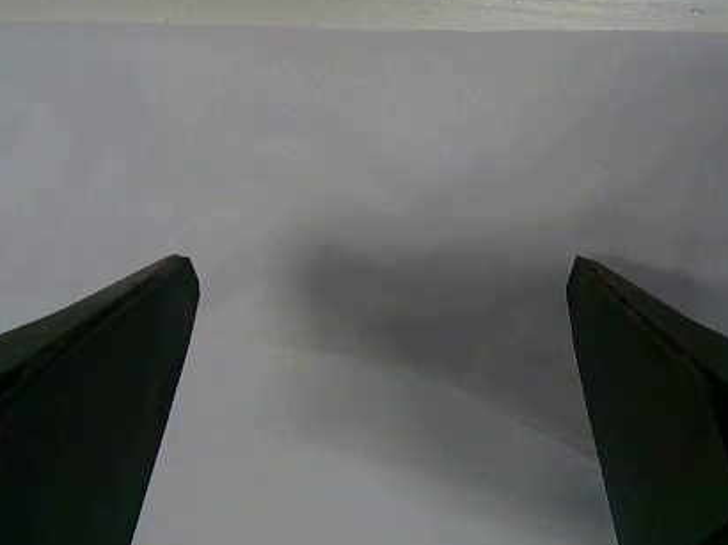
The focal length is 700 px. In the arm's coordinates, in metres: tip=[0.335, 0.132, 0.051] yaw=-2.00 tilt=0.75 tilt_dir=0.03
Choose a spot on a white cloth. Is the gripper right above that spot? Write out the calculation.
White cloth: pixel (380, 201)
Going straight down, the gripper lands at: (444, 230)
Offset right in the picture ≈ -0.019 m
Offset up in the picture ≈ 0.006 m
Picture right, in the arm's axes = (cos(yaw), sin(yaw)) = (cos(-2.00), sin(-2.00)) = (-0.416, -0.909)
Picture up, in the arm's axes = (-sin(yaw), cos(yaw)) = (0.909, -0.416)
Move = offset right × picture right + offset up × picture up = -0.019 × (-0.416, -0.909) + 0.006 × (0.909, -0.416) = (0.013, 0.015) m
Goal = tip + move = (0.335, 0.132) + (0.013, 0.015) = (0.348, 0.147) m
Distance to move = √(0.013² + 0.015²) = 0.01985 m
Lined up (within 0.02 m)? 0.01985 < 0.02, so yes
